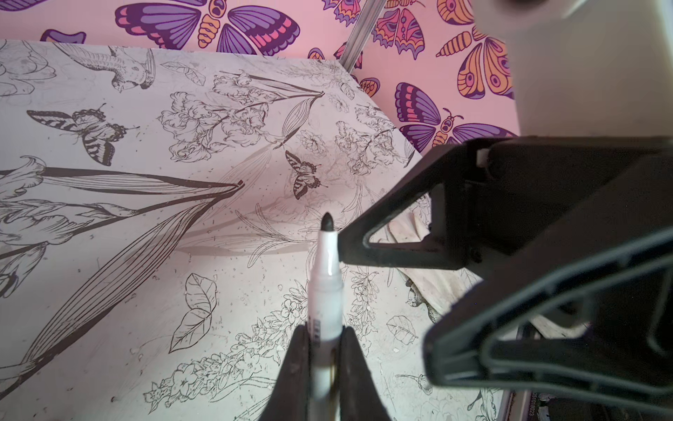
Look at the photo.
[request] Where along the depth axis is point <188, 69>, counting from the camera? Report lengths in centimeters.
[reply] Somewhere near 39.9 centimeters.
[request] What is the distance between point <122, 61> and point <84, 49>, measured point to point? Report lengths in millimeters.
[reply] The distance is about 42 millimeters.
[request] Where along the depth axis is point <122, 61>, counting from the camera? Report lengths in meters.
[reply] 0.347 meters from the camera.
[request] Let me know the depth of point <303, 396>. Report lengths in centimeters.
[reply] Roughly 6.1 centimeters.
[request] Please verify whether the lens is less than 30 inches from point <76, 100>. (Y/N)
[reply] Y
